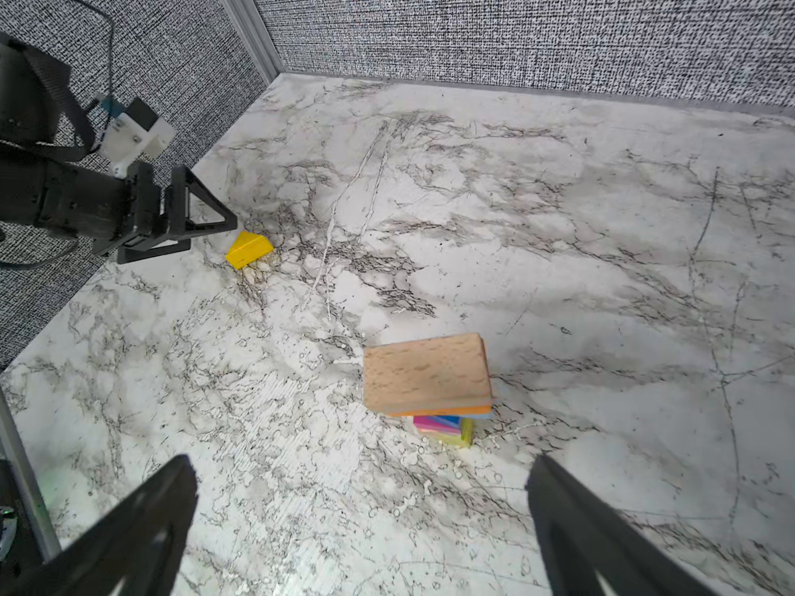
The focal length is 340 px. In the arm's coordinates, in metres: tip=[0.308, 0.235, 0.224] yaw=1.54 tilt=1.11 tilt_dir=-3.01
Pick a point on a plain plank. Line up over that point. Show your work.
Plain plank: at (427, 376)
Where the gripper would land: (446, 515)
Gap right in the image ≈ 0.015 m, ignoring height (the point only appears left of the landing spot because of the viewpoint)
Gap up in the image ≈ 0.046 m
Image right, in the arm's axes = (cos(yaw), sin(yaw)) = (cos(1.54), sin(1.54)) = (0.031, 1.000)
Image up, in the arm's axes = (-sin(yaw), cos(yaw)) = (-1.000, 0.031)
Move = gap right × image right + gap up × image up = 0.015 × (0.031, 1.000) + 0.046 × (-1.000, 0.031) = (-0.046, 0.016) m
Target = tip + move = (0.308, 0.235) + (-0.046, 0.016) = (0.262, 0.251) m
Length of the move = √((-0.046)² + 0.016²) = 0.049 m
Lined up before moving (within 0.02 m)? 0.049 ≥ 0.02, so no
